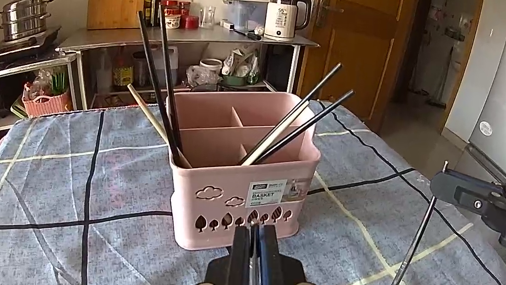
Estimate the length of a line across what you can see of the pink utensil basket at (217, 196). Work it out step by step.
Physical size ≈ 13.8 cm
Edge pixels: (172, 171), (315, 170)
Size in the image = sqrt((315 - 172)^2 + (171 - 170)^2) = 143 px
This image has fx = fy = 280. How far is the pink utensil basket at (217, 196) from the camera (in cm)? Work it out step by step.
Depth = focal length * physical size / size in the image = 280 * 13.8 / 143 = 27.0 cm
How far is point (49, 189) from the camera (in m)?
0.32
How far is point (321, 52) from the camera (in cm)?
146.6
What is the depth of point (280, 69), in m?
1.56
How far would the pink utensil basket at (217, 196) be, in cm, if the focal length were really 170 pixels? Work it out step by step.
Depth = focal length * physical size / size in the image = 170 * 13.8 / 143 = 16.4 cm
